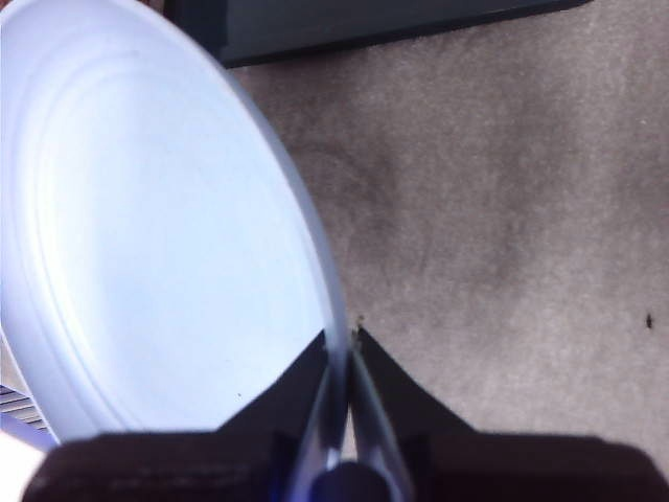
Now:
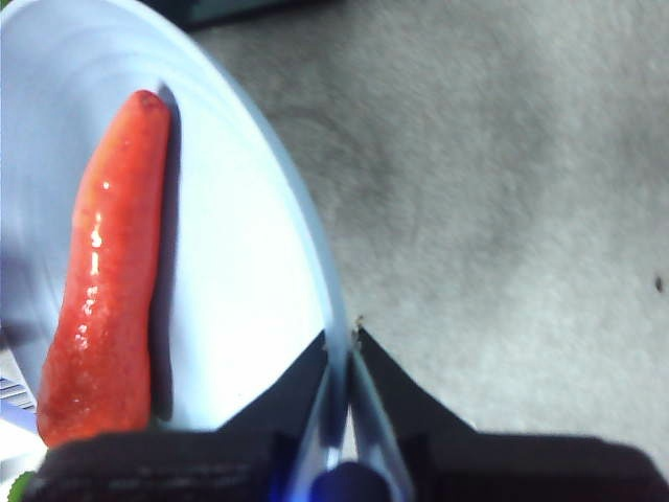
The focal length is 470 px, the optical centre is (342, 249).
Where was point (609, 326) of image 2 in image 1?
[603, 359]
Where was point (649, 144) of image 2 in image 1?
[641, 192]
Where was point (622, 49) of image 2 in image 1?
[618, 106]
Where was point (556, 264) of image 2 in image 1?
[555, 298]
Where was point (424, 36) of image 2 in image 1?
[439, 85]
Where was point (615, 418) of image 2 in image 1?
hidden
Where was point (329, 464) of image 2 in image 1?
moved
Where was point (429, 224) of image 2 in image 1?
[437, 256]
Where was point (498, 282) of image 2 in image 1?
[500, 313]
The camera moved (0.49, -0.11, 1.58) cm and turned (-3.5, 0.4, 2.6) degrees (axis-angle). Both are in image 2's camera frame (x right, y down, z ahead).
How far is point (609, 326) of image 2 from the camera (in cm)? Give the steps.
In image 1: (603, 359)
Lens distortion: small
With the camera's turn undone = (603, 359) rotated by (3.5, -0.4, -2.6) degrees = (600, 317)
Parallax in x = 600 - 609 = -9 px, too small to triangulate
Depth by eye ≈ 18.1 cm
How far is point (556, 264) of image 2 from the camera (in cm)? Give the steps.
In image 1: (555, 298)
Lens distortion: small
With the camera's turn undone = (555, 298) rotated by (3.5, -0.4, -2.6) degrees = (552, 259)
Parallax in y = 259 - 264 = -5 px, too small to triangulate
Depth by eye ≈ 18.8 cm
